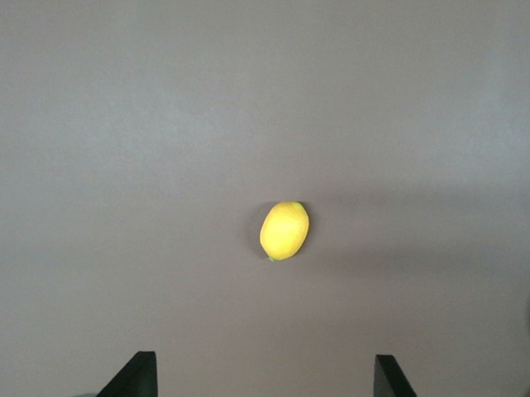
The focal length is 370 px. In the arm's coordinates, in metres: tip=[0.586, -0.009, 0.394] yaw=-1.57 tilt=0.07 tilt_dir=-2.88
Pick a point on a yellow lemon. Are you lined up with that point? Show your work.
Yellow lemon: at (284, 231)
Spot straight below the gripper: (277, 239)
Error right in the image ≈ 0.009 m
Error up in the image ≈ 0.012 m
Image right, in the arm's axes = (cos(yaw), sin(yaw)) = (cos(-1.57), sin(-1.57)) = (0.001, -1.000)
Image up, in the arm's axes = (-sin(yaw), cos(yaw)) = (1.000, 0.001)
Move = error right × image right + error up × image up = 0.009 × (0.001, -1.000) + 0.012 × (1.000, 0.001) = (0.012, -0.009) m
Goal = tip + move = (0.586, -0.009) + (0.012, -0.009) = (0.598, -0.018) m
Distance to move = √(0.012² + (-0.009)²) = 0.015 m
Lined up (within 0.02 m)? 0.015 < 0.02, so yes
